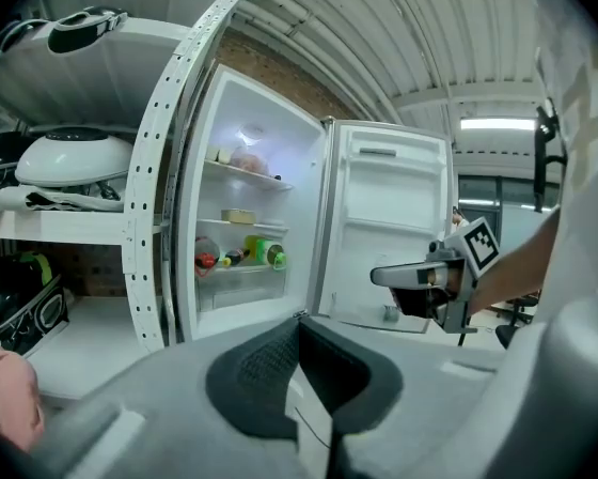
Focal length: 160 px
**Check: the spot at (313, 151) nearer than 200 centimeters to camera?
(1) No (2) Yes**
2

**Depth check: is the spot at (389, 111) in front of the spot at (310, 235) from the camera's point of view?
(1) Yes (2) No**
2

**Estimate how far the spot at (310, 235) lies from the spot at (389, 111) in the physical scene.
(1) 357.0 centimeters (2) 198.2 centimeters**
2

**What margin of depth does the spot at (260, 262) have over the spot at (266, 103)?
(1) 53.8 centimeters (2) 25.2 centimeters**
2

**please estimate depth for the spot at (366, 104)
(1) 142.4 centimeters (2) 293.9 centimeters**
1

**In the actual world, the spot at (263, 99) is how far from the spot at (260, 262)?
(1) 128.7 centimeters (2) 62.3 centimeters (3) 265.9 centimeters (4) 30.1 centimeters**
2

